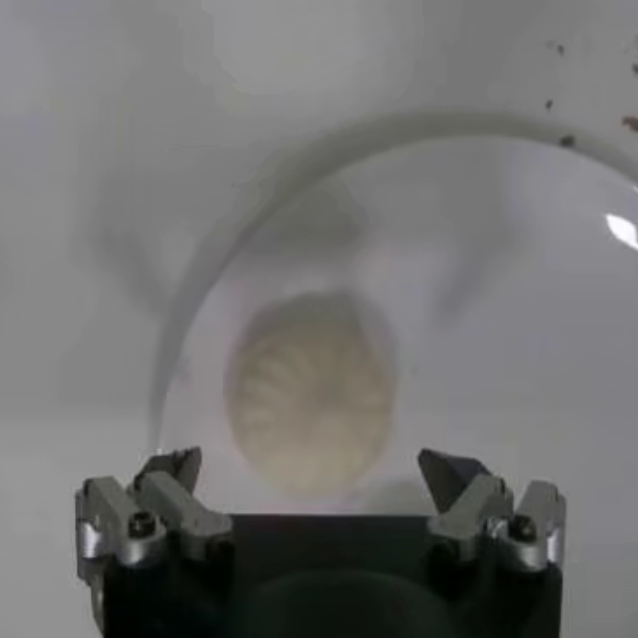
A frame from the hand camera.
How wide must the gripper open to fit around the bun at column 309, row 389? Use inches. It measures about 3.4 in.
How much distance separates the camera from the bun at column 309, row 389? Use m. Close to 0.277 m.
